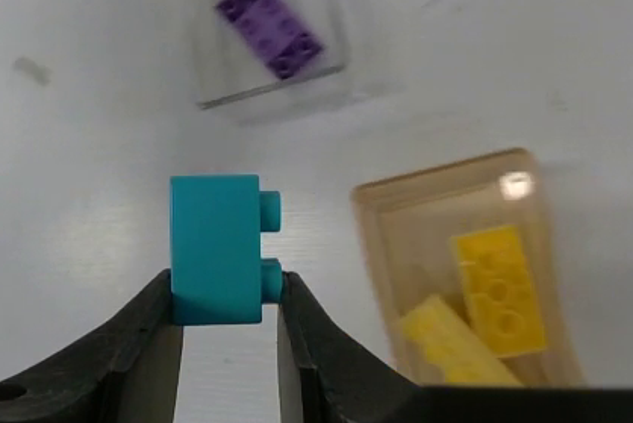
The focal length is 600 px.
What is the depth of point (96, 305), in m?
0.373
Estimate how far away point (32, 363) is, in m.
0.382
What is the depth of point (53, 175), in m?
0.385
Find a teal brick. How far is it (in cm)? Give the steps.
Pixel: (217, 246)
Opposite edges: (224, 174), (227, 323)
Apparent span = sqrt((227 - 224)^2 + (323 - 174)^2) = 149 px
Physical span ≈ 3.3 cm
Distance = focal length * physical span / apparent span = 600 * 3.3 / 149 = 13.3 cm
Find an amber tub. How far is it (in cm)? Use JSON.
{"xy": [436, 205], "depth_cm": 32.6}
